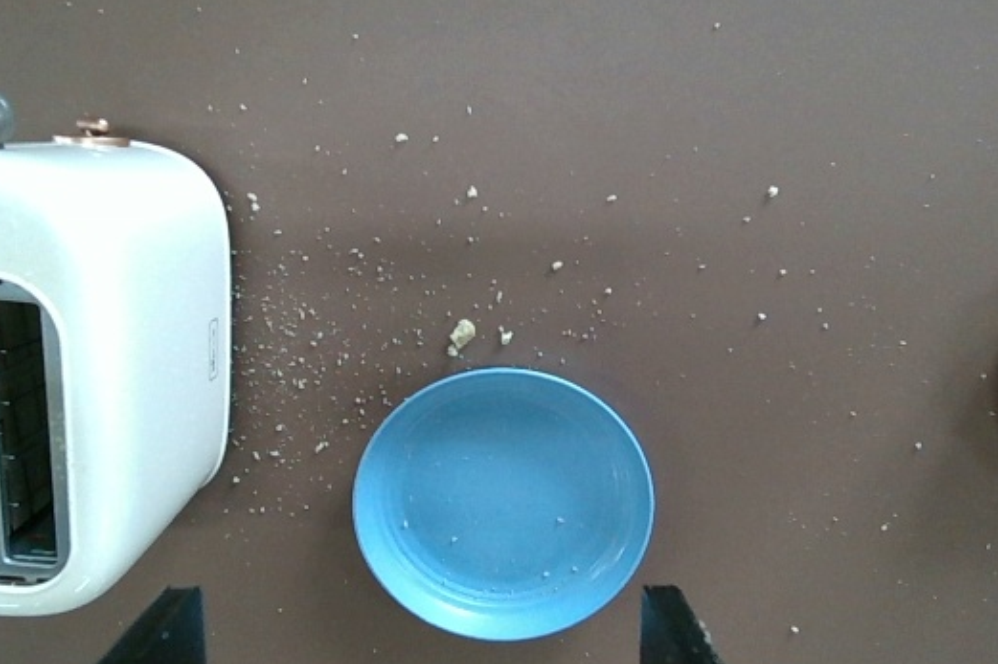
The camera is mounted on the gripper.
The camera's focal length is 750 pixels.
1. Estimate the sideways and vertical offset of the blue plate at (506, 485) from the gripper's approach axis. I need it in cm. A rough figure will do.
right 3 cm, down 8 cm
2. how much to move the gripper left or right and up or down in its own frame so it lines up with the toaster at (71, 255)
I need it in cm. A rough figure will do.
left 16 cm, up 8 cm
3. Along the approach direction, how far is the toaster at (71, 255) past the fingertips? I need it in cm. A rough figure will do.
16 cm
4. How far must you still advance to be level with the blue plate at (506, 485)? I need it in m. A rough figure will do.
0.33 m
